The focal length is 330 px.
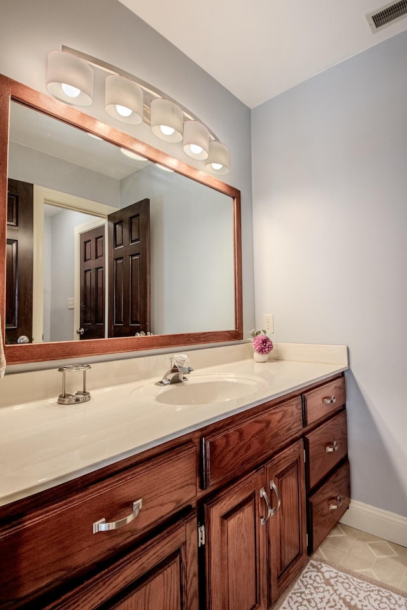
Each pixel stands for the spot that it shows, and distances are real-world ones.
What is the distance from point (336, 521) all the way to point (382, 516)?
9.7 inches

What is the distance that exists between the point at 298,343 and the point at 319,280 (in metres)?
0.38

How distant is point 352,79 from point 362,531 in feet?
7.78

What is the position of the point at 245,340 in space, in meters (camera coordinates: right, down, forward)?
(0.26, 0.22, 2.01)

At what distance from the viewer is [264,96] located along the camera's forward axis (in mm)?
2072

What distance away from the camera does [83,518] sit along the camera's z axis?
0.61 meters

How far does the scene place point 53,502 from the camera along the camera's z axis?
0.57m

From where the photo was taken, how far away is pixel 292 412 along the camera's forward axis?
1235mm

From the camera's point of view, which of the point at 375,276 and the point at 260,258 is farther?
the point at 260,258

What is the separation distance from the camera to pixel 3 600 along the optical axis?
503 mm

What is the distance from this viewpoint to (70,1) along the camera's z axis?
1.24 meters

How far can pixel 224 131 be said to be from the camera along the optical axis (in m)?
1.95

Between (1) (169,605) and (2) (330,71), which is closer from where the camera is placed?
(1) (169,605)

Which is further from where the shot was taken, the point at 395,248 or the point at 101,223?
the point at 395,248

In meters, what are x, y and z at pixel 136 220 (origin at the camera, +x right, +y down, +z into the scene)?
(-0.30, -0.38, 1.45)

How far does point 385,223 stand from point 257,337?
2.85 ft

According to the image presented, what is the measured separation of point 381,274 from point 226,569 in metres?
1.41

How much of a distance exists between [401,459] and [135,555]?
4.67ft

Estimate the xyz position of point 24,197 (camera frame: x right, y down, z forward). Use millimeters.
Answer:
(-605, -362, 1101)

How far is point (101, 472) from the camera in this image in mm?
641

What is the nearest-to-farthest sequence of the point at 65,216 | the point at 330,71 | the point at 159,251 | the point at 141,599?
the point at 141,599 < the point at 65,216 < the point at 159,251 < the point at 330,71

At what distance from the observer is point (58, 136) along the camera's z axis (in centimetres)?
119

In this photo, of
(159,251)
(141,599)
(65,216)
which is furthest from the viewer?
(159,251)
